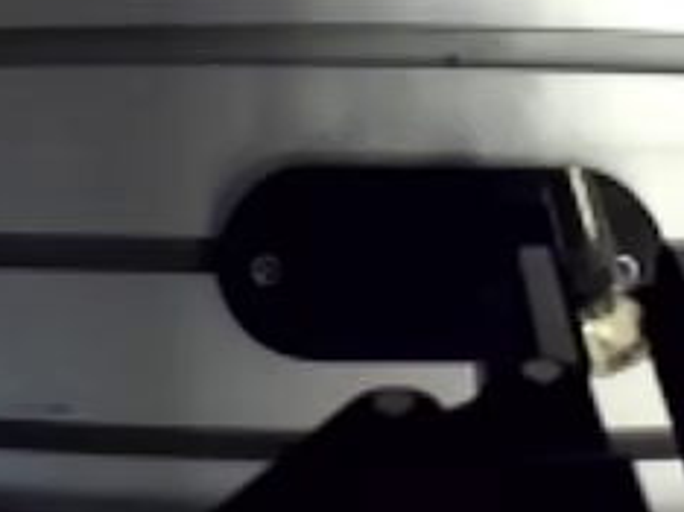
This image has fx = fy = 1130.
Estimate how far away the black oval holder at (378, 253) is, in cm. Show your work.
True span: about 4.5 cm
Edges: (394, 165), (394, 361)
Span in the image = 361 - 165 = 196 px
Depth = focal length * true span / span in the image = 1130 * 4.5 / 196 = 25.9 cm
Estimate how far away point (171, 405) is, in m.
0.274
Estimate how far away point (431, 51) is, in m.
0.263
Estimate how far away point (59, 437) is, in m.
0.280
